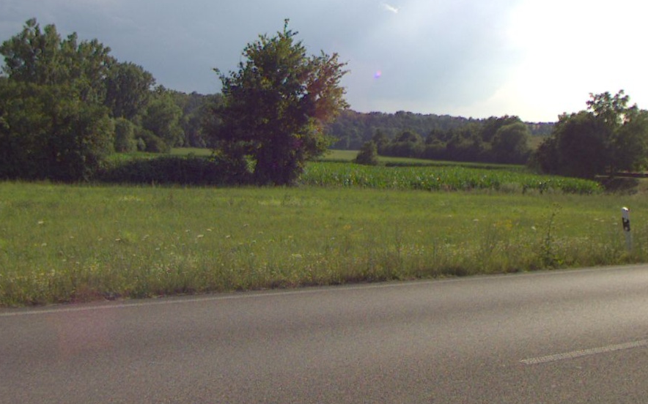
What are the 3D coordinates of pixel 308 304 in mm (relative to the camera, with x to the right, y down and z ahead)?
(-194, 1103, 8193)

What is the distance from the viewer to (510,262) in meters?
12.8

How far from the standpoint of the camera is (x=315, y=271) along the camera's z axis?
10490 mm

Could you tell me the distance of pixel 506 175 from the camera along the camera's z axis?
5495 centimetres

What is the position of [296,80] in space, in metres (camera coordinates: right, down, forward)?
(-1.66, -6.71, 41.31)

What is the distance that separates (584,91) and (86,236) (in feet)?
254

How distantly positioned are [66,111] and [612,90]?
62.2 meters

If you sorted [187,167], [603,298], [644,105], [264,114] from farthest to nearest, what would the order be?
[644,105]
[264,114]
[187,167]
[603,298]

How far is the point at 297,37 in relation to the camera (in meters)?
45.5

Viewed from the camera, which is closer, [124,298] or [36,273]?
[124,298]

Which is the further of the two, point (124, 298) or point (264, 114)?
point (264, 114)

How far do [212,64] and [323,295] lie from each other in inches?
1400

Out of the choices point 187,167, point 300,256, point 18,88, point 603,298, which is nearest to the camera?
point 603,298

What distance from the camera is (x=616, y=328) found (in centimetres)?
763

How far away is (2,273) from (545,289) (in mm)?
7051

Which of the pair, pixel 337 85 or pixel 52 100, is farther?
pixel 337 85

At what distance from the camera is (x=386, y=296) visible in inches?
347

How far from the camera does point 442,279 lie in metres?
10.5

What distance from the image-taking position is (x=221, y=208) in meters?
19.3

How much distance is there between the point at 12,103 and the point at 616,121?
213ft

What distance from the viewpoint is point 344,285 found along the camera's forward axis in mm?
9444

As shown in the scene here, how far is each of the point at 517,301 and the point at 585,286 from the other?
1.88 m

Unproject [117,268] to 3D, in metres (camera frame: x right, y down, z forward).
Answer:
(-2.66, 0.83, 9.08)
